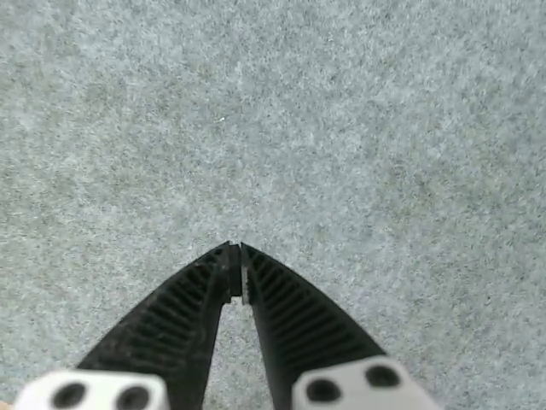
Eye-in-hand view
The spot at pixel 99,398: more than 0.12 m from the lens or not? No
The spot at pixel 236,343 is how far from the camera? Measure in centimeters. Maybe 26.7 cm.
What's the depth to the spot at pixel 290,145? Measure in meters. It's about 0.228 m away.
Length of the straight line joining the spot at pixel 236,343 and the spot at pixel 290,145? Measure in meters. It's about 0.141 m.
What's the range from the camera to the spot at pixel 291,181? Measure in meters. Around 0.236 m.
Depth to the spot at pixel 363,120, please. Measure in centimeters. 22.6 cm or so.
